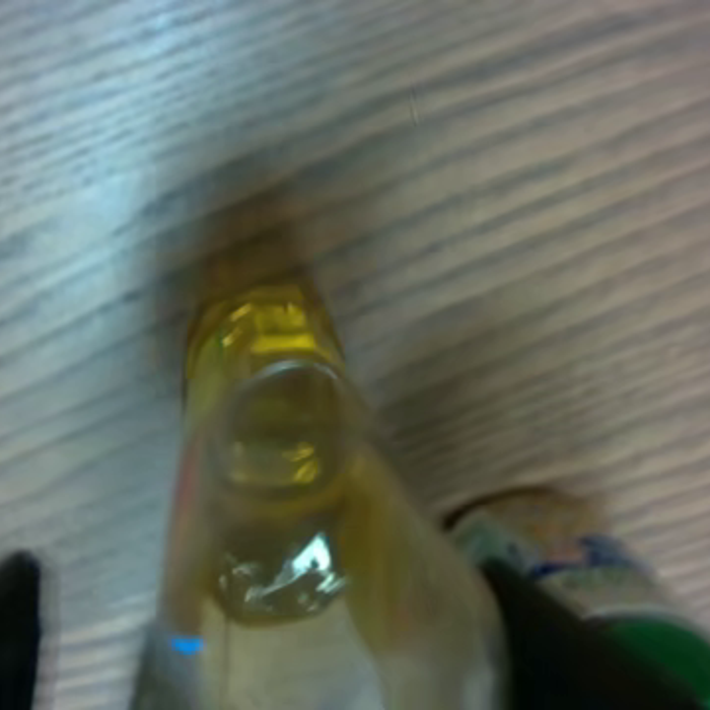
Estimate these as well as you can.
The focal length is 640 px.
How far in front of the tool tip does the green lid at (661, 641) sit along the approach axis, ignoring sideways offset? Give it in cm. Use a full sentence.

In the pointing direction, the distance still to close between the jaws and the green lid at (661, 641) is 3.2 cm.

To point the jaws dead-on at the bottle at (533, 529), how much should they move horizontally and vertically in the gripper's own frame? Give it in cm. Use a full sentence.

The sideways and vertical offset from the gripper's axis to the bottle at (533, 529) is 7.4 cm to the right and 5.2 cm down.

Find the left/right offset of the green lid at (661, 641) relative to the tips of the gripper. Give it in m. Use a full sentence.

To line the gripper up with the green lid at (661, 641), it needs to move 0.088 m to the right.

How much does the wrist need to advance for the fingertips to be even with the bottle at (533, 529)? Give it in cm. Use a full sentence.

Counting only the direction the gripper points, the bottle at (533, 529) is ahead of the jaw tips by 7.5 cm.

